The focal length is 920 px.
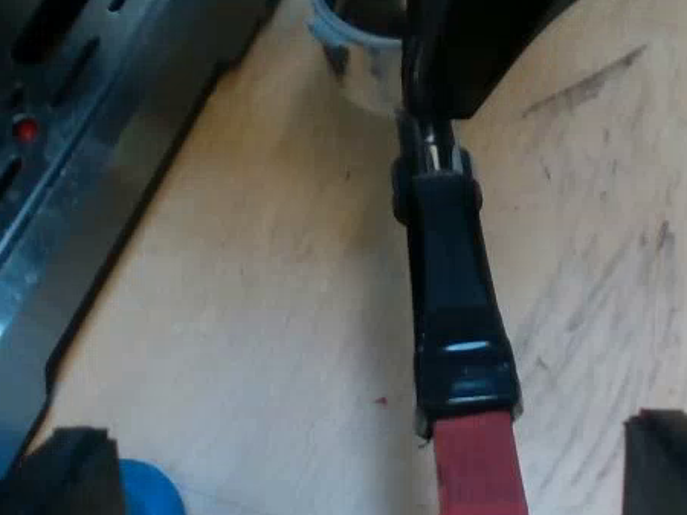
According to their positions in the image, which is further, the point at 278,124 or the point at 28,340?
the point at 278,124

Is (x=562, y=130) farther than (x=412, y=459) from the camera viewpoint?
Yes

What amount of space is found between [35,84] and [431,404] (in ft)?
0.721

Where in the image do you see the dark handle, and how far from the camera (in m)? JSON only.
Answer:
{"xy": [454, 275], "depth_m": 0.239}

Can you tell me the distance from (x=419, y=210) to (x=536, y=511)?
0.444 ft

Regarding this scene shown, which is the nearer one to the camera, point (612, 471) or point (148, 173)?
point (612, 471)

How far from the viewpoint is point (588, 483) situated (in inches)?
12.98

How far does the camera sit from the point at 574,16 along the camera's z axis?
429 mm

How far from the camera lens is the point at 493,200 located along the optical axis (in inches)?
15.21

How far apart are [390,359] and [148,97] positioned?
138mm

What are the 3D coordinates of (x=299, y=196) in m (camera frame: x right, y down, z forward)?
(-0.018, -0.026, 0.393)

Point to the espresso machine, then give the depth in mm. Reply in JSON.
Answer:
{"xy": [3, 153], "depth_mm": 345}

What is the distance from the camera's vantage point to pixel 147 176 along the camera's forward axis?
372 millimetres

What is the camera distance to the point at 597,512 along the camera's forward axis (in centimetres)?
32.5

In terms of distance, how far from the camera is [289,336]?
364mm

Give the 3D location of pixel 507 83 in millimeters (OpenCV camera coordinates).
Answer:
(73, -77, 414)

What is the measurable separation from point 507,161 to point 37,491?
32.2 centimetres

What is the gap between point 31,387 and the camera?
333mm

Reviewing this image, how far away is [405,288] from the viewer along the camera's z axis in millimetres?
370
